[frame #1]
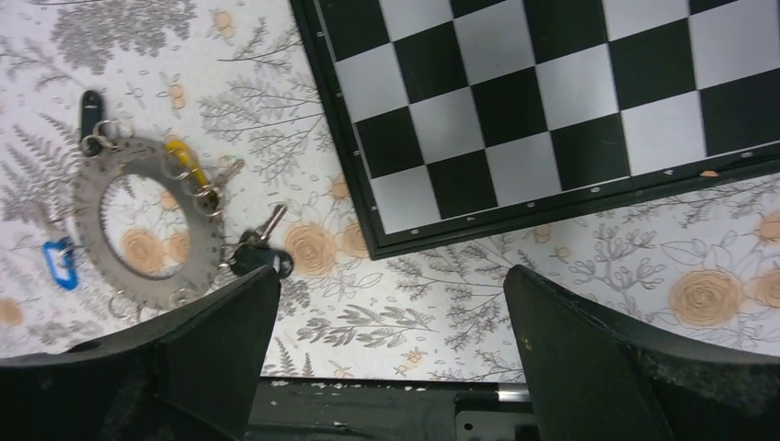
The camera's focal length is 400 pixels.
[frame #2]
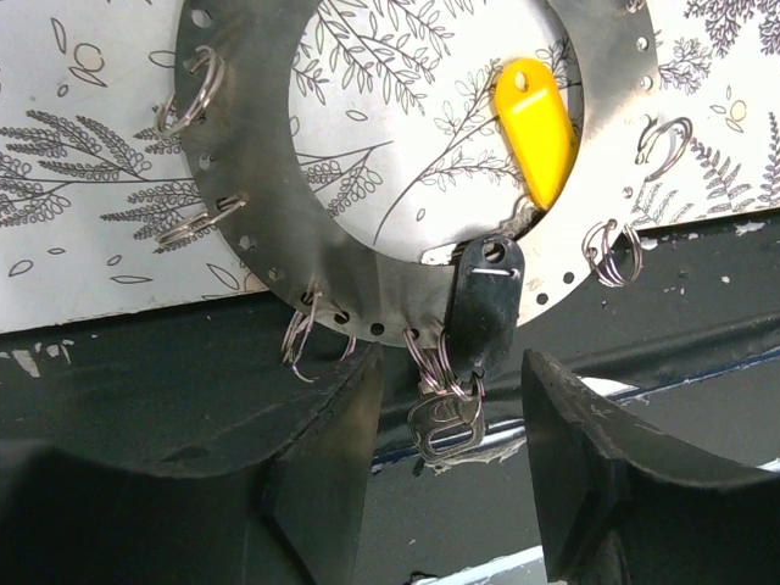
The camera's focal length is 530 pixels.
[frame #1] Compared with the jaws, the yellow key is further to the left in the image.
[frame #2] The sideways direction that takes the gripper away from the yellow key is left.
